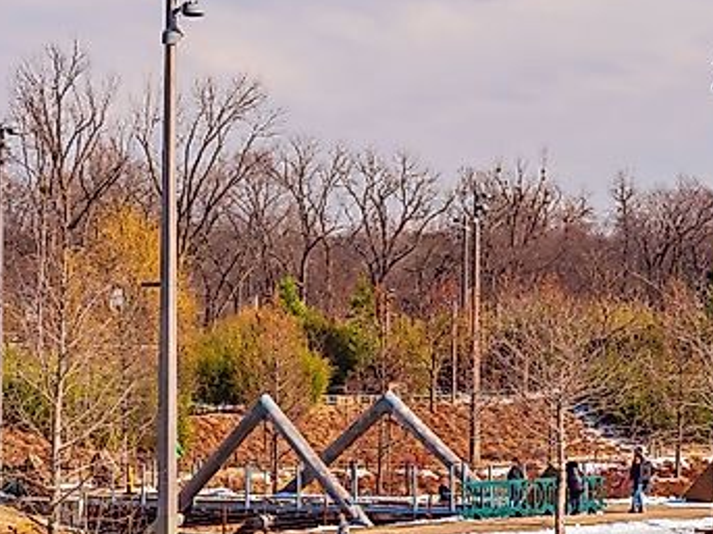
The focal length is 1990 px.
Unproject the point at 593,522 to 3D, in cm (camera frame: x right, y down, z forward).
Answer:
(448, 484, 3769)

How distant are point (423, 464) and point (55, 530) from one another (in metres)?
34.0

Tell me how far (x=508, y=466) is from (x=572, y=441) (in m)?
5.42

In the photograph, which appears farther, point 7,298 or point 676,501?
point 7,298

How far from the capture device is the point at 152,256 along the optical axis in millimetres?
63282

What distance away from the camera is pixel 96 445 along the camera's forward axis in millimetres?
52526

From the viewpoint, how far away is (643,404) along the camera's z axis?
57796mm

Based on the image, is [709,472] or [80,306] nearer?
[80,306]

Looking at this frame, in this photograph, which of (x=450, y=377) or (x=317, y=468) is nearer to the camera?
(x=317, y=468)

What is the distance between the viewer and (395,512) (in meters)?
42.1

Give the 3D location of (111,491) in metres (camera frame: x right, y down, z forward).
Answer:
(-5.75, 5.29, 48.16)

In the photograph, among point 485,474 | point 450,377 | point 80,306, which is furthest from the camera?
point 450,377

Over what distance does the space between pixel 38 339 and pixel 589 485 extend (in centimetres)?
1432

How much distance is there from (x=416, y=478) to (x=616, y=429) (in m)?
15.6

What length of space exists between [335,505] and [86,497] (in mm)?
5928

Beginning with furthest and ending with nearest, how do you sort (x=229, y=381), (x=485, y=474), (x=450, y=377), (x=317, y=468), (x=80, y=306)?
1. (x=450, y=377)
2. (x=229, y=381)
3. (x=485, y=474)
4. (x=317, y=468)
5. (x=80, y=306)

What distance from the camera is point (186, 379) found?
61.4 meters

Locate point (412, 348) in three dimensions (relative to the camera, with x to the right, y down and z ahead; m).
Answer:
(2.00, 2.87, 70.76)

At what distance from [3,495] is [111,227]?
19.1 meters

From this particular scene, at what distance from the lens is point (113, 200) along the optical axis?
79.0m

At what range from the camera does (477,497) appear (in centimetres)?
4163

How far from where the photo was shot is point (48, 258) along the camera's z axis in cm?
4656

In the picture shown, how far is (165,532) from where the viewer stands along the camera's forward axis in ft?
96.9
